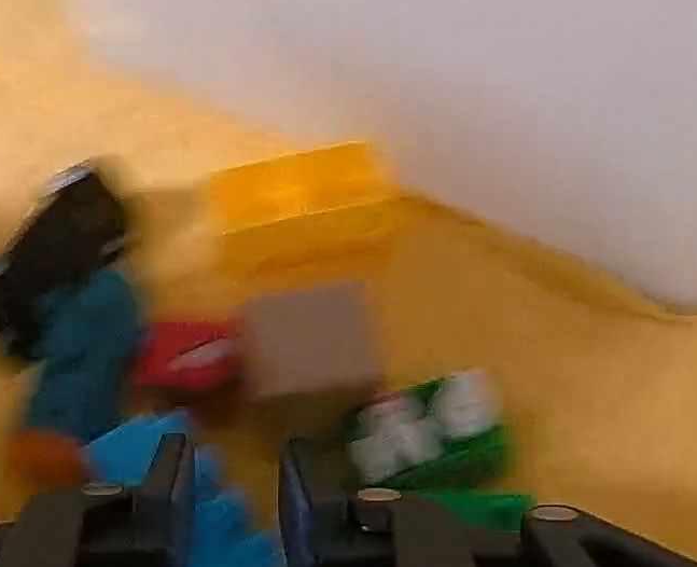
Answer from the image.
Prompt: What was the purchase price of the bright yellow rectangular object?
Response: The photo cannot show its price.

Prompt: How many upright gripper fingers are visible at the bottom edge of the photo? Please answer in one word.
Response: Two

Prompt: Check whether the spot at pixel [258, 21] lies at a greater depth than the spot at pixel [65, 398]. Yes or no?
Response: Yes.

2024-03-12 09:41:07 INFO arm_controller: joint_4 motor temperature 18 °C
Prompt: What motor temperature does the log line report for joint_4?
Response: 18 °C

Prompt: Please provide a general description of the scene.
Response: The photo is blurred and shows an assortment of colourful objects on a yellow-orange surface beside a pale area. They include a yellow rectangular object, a greyish-brown block, a red item, a green item with white parts, and black, teal and blue shapes on the left. Parts of a dark gripper appear along the bottom edge.

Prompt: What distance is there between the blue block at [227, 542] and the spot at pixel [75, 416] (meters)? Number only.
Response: 0.052

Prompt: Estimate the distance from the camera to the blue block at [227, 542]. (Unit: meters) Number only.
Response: 0.153

